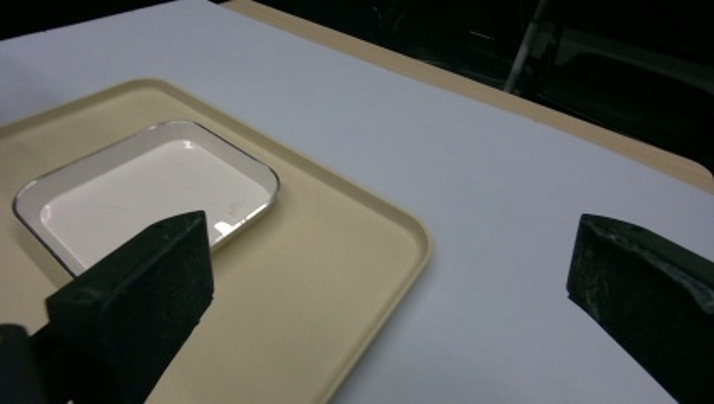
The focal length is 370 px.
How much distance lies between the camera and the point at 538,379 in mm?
219

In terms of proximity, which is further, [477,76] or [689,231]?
[477,76]

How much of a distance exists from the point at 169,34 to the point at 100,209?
1.113ft

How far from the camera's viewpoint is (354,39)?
56.7 centimetres

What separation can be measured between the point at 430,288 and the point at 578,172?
0.219 metres

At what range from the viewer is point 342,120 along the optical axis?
1.298ft

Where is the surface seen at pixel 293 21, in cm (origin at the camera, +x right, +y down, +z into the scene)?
(-10.0, -29.6, 59.2)

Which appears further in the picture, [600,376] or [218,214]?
[218,214]

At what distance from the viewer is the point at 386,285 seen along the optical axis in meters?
0.255

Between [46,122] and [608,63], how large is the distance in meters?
1.340

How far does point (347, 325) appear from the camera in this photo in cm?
23.3

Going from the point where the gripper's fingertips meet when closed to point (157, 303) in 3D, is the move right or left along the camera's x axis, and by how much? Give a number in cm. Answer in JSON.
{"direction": "left", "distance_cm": 4.6}

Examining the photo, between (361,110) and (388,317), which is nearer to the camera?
(388,317)

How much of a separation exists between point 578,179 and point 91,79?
0.535 m

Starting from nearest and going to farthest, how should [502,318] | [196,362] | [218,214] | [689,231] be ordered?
[196,362]
[502,318]
[218,214]
[689,231]

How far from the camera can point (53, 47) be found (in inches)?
17.93

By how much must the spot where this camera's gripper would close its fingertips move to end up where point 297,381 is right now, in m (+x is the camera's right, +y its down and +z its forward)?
(-0.042, 0.094, 0.095)

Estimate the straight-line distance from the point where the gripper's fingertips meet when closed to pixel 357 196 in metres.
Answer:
0.196

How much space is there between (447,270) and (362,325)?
0.078m

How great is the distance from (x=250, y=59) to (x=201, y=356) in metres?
0.385

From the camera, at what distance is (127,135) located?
0.346 meters

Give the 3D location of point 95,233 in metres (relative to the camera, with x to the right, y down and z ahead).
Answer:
(-0.192, 0.022, 0.267)

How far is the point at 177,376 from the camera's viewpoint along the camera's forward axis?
0.670 feet

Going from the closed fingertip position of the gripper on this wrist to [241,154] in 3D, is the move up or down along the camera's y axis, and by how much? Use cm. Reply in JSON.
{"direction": "up", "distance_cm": 5.2}

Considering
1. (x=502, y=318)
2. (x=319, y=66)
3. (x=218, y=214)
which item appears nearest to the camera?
(x=502, y=318)

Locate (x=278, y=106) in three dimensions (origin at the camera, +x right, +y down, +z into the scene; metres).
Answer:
(-0.085, -0.106, 0.404)

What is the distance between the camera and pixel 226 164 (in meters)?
0.330
